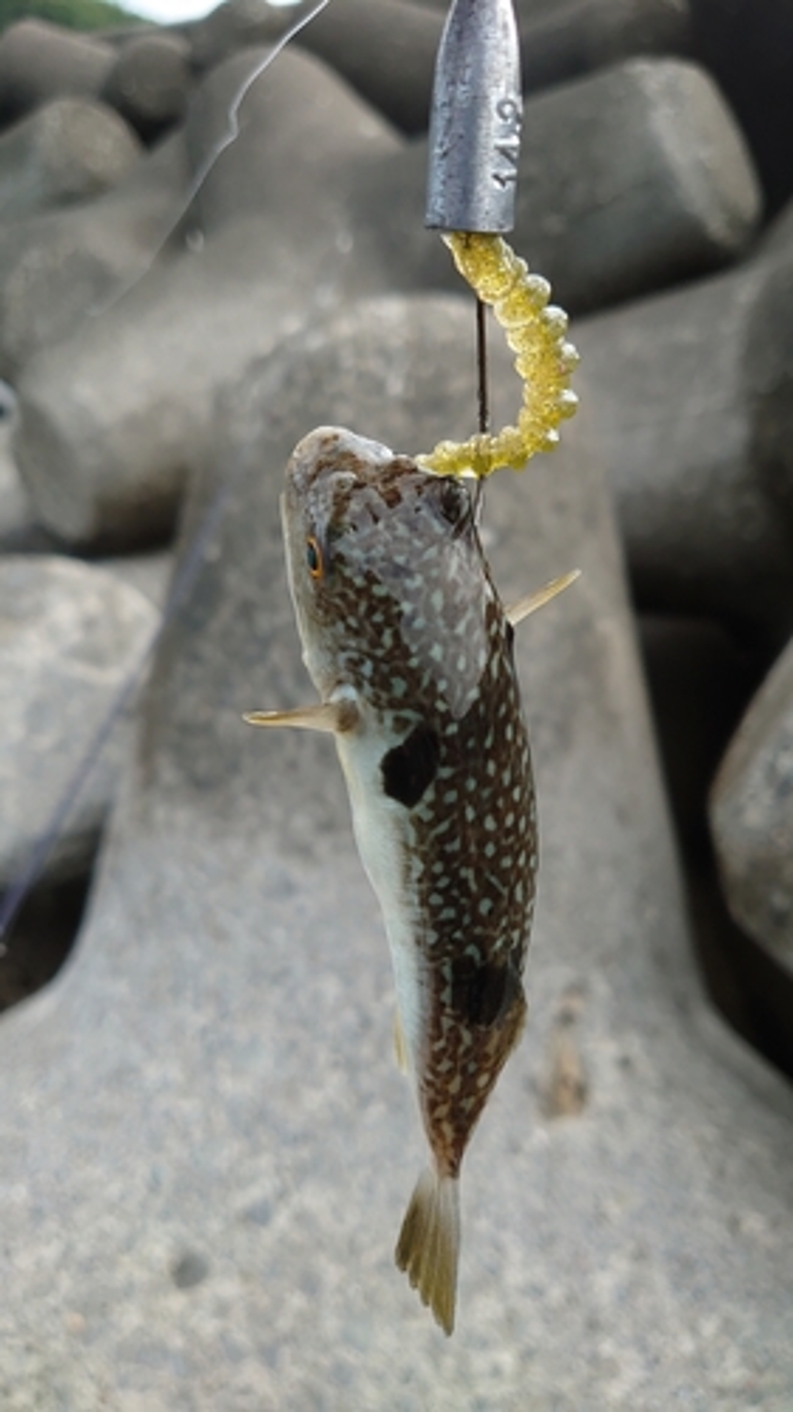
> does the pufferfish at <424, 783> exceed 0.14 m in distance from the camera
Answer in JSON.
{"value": true}
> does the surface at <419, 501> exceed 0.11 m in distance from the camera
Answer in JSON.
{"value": true}
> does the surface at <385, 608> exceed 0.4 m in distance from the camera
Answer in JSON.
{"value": false}
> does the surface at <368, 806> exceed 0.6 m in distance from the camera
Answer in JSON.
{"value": false}
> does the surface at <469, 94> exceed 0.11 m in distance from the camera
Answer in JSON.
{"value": true}
